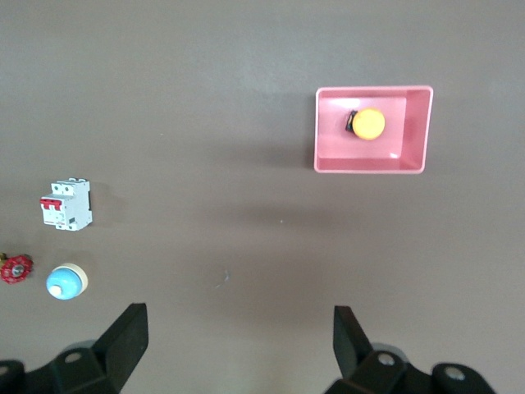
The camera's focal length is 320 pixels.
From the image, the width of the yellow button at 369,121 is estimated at 3.9 cm.
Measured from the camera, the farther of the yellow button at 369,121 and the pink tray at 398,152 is the pink tray.
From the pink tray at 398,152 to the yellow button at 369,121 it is 11.7 cm.
